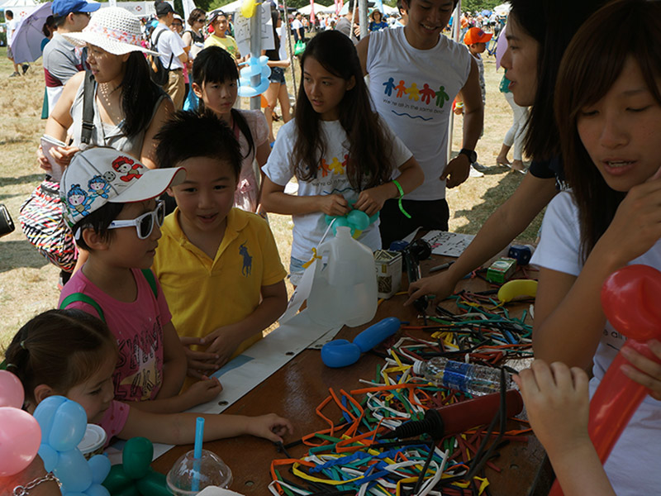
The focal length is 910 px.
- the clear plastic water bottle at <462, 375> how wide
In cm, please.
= 5.4
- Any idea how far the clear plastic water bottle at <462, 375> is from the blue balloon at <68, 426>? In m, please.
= 0.745
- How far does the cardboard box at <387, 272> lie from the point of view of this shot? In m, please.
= 2.123
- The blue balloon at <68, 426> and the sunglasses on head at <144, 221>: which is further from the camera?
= sunglasses on head
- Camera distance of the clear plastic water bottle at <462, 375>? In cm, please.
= 169.3
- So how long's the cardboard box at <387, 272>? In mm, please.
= 111
